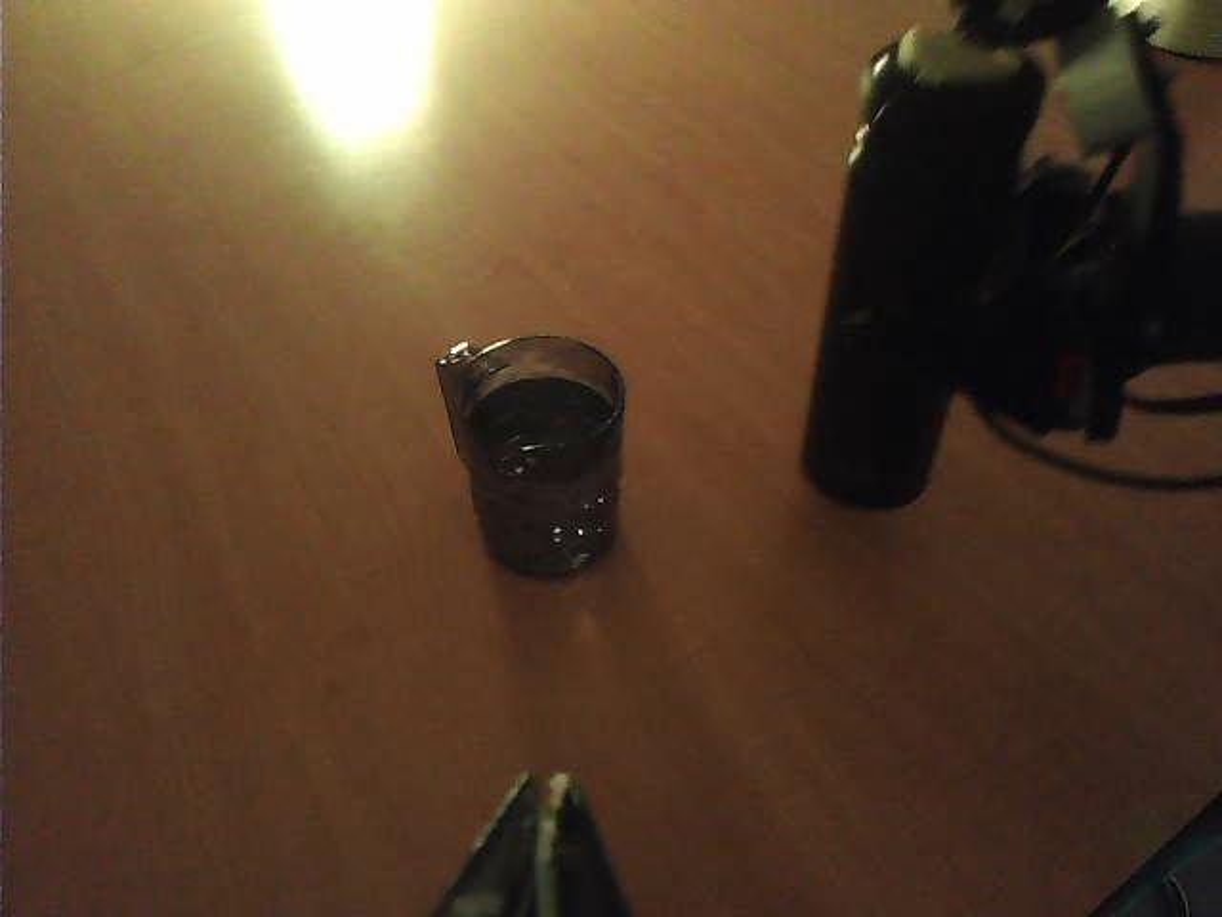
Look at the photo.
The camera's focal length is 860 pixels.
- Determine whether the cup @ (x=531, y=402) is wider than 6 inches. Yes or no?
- no
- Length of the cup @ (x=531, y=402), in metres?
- approx. 0.120 metres
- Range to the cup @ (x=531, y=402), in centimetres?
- approx. 44.1 centimetres
